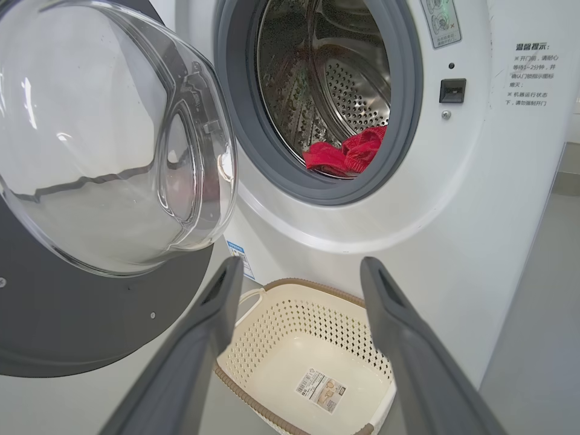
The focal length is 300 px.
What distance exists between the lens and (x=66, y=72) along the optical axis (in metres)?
0.23

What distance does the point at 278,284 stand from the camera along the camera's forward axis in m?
0.58

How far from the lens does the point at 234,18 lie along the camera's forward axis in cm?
43.4

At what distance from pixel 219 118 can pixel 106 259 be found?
219 mm

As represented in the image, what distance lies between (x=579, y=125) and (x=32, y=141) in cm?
140.5

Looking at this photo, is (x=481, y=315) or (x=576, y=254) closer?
(x=481, y=315)

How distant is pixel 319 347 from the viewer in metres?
0.59

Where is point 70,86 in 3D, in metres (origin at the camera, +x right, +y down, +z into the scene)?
(-0.171, -0.102, 0.236)

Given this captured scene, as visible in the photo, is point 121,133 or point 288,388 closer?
point 121,133

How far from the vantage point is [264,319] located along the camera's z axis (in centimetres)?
58.2

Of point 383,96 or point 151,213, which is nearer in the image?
point 151,213

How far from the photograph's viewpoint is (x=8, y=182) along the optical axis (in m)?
0.21

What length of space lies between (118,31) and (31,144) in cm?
13.3

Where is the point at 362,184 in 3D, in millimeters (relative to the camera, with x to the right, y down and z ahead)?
(99, -45, 410)

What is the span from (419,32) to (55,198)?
34.8cm

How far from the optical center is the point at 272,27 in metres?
0.53

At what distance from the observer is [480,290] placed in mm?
348
